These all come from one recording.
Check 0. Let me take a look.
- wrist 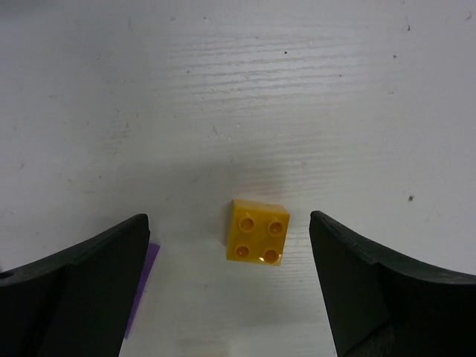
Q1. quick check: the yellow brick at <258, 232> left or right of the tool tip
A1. Right

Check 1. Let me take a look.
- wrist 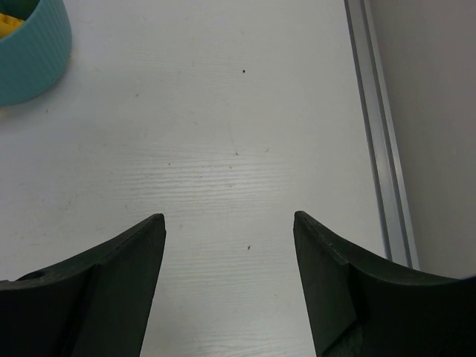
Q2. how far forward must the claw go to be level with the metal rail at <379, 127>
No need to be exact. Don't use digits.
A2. Twenty-three centimetres

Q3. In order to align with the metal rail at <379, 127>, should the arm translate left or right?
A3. Right

